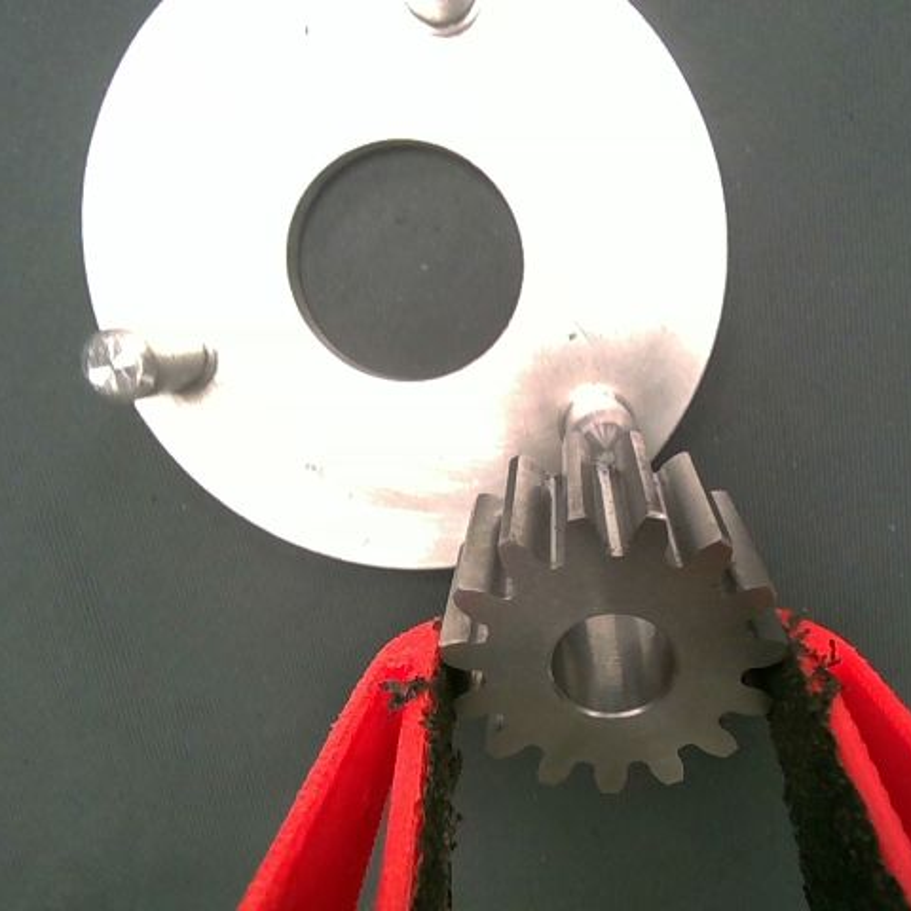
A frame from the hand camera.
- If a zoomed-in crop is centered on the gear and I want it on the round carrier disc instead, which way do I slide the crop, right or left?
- Left
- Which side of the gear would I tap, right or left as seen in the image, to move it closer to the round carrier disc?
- Right
